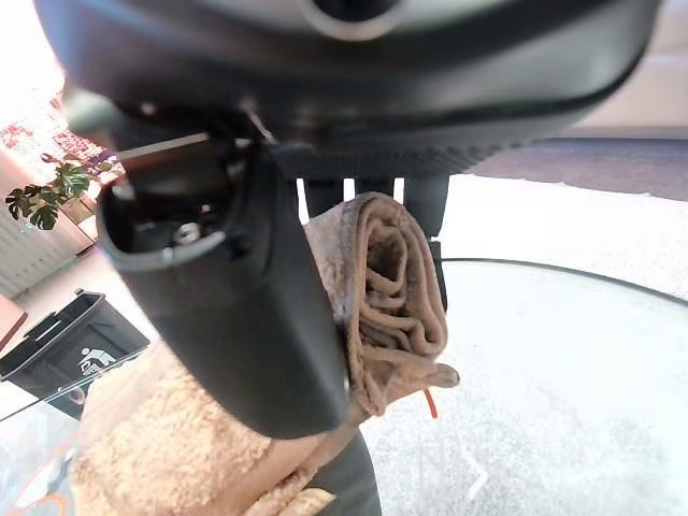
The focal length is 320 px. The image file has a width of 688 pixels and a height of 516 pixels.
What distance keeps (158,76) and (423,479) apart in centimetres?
49.7

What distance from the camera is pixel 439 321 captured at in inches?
4.05

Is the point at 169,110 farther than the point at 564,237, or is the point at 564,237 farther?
the point at 564,237

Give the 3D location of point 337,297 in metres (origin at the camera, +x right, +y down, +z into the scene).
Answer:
(-0.001, 0.008, 0.087)

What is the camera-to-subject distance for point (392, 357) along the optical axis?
96mm

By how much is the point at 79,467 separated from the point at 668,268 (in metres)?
0.71

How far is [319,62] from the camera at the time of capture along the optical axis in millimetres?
43

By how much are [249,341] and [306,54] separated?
45 mm

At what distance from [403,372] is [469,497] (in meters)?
0.39

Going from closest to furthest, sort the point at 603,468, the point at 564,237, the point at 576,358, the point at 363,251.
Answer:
the point at 363,251, the point at 603,468, the point at 576,358, the point at 564,237

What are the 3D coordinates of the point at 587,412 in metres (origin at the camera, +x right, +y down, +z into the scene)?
(0.300, 0.176, 0.390)

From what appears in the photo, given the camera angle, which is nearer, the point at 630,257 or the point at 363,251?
the point at 363,251

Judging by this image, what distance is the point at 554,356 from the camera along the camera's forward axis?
47.0 centimetres

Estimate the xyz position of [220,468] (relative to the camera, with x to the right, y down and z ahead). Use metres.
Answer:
(-0.043, 0.071, 0.115)

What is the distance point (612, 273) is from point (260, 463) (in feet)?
2.07

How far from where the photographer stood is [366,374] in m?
0.09

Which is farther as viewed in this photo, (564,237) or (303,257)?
(564,237)

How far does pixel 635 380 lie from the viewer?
0.40 meters

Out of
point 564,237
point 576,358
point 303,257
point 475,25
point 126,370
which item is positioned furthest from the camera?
point 564,237

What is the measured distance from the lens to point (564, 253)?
60.8 centimetres

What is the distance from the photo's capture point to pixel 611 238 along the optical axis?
58.1cm

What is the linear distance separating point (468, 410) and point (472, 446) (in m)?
0.05

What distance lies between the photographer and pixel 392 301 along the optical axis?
0.10 meters
